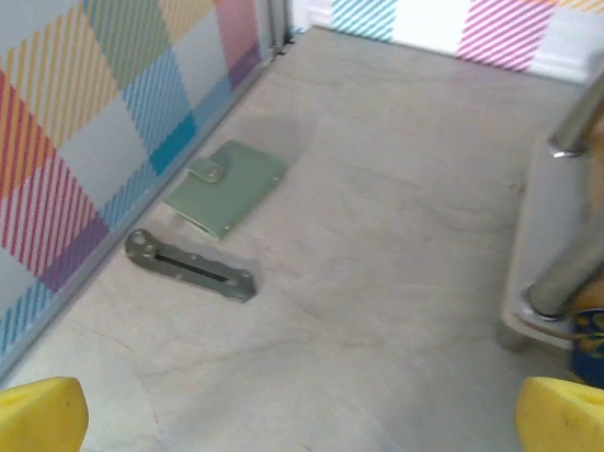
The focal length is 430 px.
side shift to align with the green wallet ... Left by 70 millimetres
measured fingertip distance to the shelf leg ... 191 millimetres
forward fingertip travel left to the green wallet ... 329 millimetres
